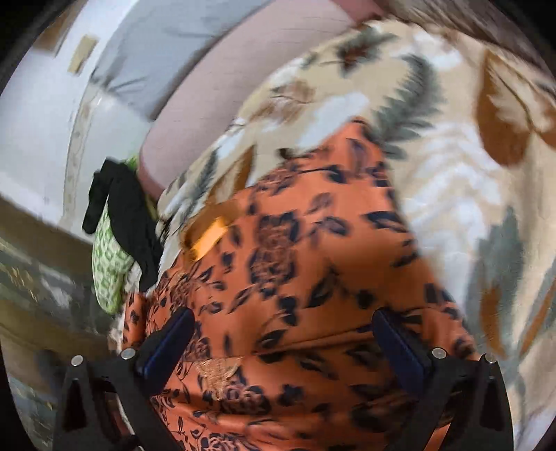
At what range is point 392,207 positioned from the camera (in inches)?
5.48

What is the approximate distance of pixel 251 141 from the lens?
1.182ft

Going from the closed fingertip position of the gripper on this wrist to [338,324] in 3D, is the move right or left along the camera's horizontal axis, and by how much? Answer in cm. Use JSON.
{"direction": "right", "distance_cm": 3.6}

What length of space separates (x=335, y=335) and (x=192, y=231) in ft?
0.960

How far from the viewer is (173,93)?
44.3 centimetres

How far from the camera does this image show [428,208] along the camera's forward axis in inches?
5.14

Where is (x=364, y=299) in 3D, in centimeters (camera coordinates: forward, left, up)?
(12.5, -5.2, -3.5)

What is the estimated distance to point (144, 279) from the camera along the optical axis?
493 mm

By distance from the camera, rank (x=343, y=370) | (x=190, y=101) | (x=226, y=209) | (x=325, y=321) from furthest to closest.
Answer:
(x=190, y=101) > (x=226, y=209) > (x=325, y=321) > (x=343, y=370)

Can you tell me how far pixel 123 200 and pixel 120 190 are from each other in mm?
49

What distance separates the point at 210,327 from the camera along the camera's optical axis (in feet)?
0.687

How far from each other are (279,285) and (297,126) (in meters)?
0.243

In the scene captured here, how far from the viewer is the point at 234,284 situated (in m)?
0.213

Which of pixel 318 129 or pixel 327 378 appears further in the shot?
pixel 318 129

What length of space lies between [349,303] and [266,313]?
7.1cm

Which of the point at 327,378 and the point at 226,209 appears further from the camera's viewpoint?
the point at 226,209

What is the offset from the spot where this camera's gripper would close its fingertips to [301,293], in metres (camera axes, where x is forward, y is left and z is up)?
(0.026, -0.014, -0.001)

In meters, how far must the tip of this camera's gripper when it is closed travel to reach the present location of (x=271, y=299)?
0.046

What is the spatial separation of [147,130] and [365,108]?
2.673 feet

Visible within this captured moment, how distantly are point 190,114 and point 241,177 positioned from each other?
10.78 inches

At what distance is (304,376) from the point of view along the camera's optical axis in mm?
126

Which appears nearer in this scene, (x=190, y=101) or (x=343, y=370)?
(x=343, y=370)

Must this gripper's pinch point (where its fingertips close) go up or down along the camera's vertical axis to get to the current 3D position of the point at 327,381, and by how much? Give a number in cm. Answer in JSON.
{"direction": "down", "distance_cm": 5.3}

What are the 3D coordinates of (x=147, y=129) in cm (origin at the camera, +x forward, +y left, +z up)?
(63.5, 52.8, 45.1)

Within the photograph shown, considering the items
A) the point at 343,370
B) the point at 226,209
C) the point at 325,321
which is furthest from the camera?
the point at 226,209

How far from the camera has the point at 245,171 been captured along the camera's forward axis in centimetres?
33.4

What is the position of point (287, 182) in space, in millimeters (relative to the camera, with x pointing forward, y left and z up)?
(216, -7, 64)
